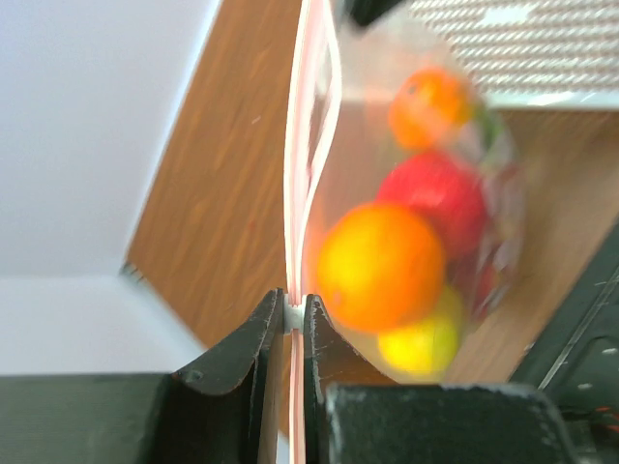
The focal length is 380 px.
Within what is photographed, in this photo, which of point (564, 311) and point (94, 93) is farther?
point (94, 93)

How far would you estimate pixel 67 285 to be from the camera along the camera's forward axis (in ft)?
2.351

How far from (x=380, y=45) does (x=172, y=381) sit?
0.218m

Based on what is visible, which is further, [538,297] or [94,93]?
[94,93]

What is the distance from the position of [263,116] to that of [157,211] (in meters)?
0.311

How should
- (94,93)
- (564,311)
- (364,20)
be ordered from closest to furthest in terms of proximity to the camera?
(364,20) → (564,311) → (94,93)

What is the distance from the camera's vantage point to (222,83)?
0.671 metres

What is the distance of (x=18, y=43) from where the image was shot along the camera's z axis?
1.740 ft

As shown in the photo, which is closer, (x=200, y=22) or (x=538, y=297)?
(x=538, y=297)

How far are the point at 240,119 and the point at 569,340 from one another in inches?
21.93

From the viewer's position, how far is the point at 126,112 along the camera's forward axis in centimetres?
68.1

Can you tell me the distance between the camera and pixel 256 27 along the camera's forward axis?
2.080ft

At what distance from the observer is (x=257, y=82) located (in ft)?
2.050

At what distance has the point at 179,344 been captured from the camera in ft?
2.280

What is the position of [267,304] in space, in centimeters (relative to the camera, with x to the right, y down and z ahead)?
(-1.6, 2.3, 12.2)

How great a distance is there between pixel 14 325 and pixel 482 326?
0.666 metres

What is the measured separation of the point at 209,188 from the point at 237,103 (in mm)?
156

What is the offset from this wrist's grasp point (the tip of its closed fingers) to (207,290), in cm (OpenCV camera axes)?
(-18.2, 7.3, 51.3)

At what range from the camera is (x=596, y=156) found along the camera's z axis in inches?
14.45

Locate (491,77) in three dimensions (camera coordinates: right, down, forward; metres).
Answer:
(0.197, -0.176, 0.418)

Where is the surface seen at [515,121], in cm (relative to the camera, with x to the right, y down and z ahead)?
(21.8, -12.4, 40.7)

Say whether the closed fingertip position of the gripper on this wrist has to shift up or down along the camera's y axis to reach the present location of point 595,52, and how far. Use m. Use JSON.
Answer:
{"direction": "up", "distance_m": 0.204}

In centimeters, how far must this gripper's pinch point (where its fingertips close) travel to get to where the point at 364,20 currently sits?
12.8

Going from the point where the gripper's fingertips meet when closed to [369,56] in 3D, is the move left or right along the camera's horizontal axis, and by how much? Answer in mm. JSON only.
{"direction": "right", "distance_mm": 38}

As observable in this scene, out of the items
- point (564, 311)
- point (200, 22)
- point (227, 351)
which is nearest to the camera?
point (227, 351)

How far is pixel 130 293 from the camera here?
786mm

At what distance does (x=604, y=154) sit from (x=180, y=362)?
675 mm
